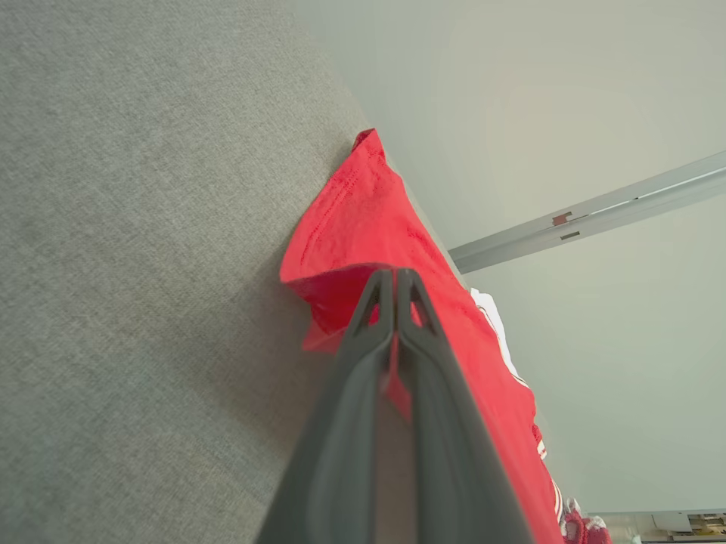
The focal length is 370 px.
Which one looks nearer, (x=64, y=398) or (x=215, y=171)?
(x=64, y=398)

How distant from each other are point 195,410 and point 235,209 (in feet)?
0.34

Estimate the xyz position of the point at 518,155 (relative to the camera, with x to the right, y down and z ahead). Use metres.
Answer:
(0.280, -0.211, 0.642)

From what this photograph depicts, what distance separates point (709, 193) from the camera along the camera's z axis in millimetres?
566

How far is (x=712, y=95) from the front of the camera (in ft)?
1.63

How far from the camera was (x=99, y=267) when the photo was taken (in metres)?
0.15

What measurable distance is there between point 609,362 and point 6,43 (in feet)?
3.35

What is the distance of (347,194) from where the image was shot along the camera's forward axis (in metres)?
0.29

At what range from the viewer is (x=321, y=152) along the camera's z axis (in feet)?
0.95

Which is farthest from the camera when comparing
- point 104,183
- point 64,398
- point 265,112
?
point 265,112

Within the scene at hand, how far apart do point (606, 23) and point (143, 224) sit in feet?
2.15

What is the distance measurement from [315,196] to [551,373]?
0.85m

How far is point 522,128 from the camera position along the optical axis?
615 millimetres

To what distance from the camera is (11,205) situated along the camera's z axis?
0.446 feet

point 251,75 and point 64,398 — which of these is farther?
point 251,75

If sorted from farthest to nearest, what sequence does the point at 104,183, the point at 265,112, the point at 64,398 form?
the point at 265,112 → the point at 104,183 → the point at 64,398

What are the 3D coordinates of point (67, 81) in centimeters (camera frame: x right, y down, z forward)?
(-13.1, -8.4, 16.2)

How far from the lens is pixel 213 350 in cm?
17.8

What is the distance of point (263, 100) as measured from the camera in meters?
0.26

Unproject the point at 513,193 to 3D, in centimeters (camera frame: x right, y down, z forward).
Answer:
(28.9, -15.1, 68.4)

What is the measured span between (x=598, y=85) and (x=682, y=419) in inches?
31.37

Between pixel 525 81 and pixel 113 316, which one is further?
pixel 525 81

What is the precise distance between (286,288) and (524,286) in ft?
2.29
